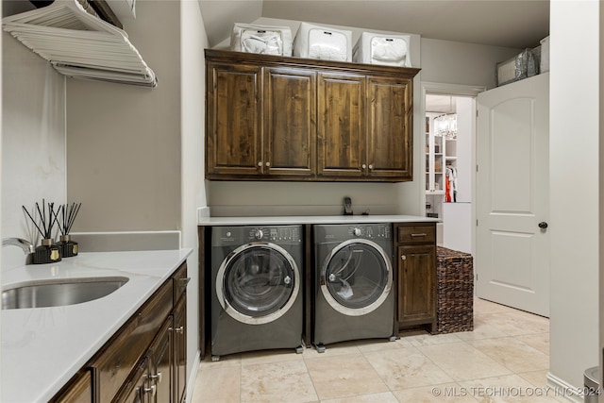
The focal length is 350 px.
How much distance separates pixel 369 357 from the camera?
243cm

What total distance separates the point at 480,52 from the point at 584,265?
8.96 feet

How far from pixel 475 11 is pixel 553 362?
9.21 feet

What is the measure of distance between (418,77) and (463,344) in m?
2.47

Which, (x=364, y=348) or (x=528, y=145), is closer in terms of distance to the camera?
(x=364, y=348)

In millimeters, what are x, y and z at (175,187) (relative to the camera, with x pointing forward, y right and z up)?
(1774, -652, 73)

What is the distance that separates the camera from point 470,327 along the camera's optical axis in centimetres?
285

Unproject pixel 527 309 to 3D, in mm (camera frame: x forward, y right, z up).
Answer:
(3258, 2123, -1015)

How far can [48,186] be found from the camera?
5.04ft

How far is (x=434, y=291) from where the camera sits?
2.76m

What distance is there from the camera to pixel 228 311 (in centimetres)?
236

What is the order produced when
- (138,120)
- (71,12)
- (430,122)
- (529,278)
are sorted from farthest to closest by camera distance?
(430,122) > (529,278) > (138,120) > (71,12)

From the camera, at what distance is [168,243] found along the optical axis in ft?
5.74

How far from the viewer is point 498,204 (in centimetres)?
346

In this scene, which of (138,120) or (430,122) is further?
(430,122)

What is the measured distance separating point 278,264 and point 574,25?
7.16 ft

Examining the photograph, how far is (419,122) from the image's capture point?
3396 mm

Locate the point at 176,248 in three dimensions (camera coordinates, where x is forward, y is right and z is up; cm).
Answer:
(176, -64, -24)

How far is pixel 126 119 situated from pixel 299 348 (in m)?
1.87

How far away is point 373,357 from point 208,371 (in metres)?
1.13

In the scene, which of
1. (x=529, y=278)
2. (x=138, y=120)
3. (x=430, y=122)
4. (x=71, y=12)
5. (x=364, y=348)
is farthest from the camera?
(x=430, y=122)

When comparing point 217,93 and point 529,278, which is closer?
point 217,93

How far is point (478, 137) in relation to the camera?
368 cm
